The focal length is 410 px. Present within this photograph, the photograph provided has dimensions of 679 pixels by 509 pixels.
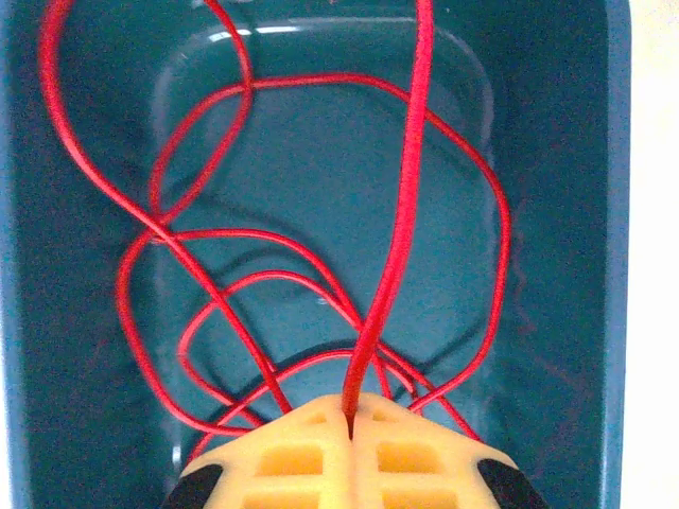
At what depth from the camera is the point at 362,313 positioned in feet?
0.552

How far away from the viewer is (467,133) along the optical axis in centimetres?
16.1

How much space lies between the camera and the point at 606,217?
103 millimetres

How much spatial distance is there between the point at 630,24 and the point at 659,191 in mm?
92

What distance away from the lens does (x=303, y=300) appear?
169 millimetres

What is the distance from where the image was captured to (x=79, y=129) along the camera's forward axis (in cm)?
13.1

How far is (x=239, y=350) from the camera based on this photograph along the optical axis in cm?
17.2

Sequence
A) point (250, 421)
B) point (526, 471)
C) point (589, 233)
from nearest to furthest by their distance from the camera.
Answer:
point (589, 233)
point (526, 471)
point (250, 421)

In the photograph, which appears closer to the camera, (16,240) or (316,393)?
(16,240)

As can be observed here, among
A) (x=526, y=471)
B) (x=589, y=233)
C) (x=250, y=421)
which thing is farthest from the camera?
(x=250, y=421)

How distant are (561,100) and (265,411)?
15.6cm

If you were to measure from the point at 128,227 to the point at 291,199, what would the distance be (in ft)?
0.206

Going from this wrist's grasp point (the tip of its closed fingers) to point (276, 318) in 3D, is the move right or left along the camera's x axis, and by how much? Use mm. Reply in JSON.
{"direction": "left", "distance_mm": 29}

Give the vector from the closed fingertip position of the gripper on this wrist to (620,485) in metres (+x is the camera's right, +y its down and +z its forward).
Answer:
(0.071, 0.024, 0.014)

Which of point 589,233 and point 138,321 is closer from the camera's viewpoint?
point 589,233

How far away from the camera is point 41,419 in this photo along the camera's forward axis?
11.9 cm

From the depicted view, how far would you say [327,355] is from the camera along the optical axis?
0.167 meters

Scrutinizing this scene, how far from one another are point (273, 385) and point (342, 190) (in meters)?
0.082

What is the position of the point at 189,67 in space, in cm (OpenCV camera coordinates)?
(-6.1, -7.5, 16.3)

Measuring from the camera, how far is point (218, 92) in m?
0.163

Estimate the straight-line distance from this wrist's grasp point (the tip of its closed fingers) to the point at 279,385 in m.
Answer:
0.086

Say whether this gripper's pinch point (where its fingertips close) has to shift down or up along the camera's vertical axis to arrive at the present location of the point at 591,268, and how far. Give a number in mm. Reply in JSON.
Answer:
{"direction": "up", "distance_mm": 33}

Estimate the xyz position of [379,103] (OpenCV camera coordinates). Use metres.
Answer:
(0.015, -0.060, 0.163)

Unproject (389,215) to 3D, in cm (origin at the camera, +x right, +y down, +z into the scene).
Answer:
(1.9, -1.6, 16.6)

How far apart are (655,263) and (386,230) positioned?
0.361 feet

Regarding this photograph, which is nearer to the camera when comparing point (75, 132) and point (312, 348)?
point (75, 132)

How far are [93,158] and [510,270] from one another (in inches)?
6.05
